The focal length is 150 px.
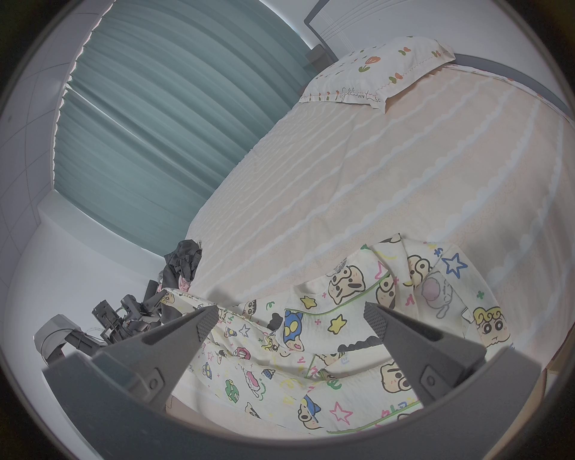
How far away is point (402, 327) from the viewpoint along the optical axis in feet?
0.173

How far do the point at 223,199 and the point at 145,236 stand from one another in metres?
1.979

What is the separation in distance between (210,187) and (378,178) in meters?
1.746

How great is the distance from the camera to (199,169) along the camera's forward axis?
4.681 ft

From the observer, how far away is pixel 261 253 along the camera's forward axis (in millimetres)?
350

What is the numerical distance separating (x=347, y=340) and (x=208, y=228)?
0.884 metres

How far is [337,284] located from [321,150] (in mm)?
356

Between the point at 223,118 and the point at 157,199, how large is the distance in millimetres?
1231

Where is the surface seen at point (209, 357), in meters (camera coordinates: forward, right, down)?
(0.269, -0.178, 0.290)

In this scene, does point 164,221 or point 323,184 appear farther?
point 164,221

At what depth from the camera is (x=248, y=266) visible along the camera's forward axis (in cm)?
36.2

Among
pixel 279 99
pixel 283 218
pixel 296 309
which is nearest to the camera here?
pixel 296 309

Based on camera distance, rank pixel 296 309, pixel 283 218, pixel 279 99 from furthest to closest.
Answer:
pixel 279 99 > pixel 283 218 > pixel 296 309

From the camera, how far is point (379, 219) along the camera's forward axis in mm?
197

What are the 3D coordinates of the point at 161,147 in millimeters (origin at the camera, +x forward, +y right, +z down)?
(1162, -1252, -827)

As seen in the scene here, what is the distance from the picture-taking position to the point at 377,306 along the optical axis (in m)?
0.078

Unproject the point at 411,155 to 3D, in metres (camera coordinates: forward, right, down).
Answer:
(0.195, 0.203, -0.123)

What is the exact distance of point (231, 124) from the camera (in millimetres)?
1205

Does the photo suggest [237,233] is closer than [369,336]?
No

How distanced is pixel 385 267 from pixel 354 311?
0.054 m

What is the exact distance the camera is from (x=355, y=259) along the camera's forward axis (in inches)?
6.50

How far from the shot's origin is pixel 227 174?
1.531 meters

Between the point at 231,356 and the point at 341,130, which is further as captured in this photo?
the point at 341,130
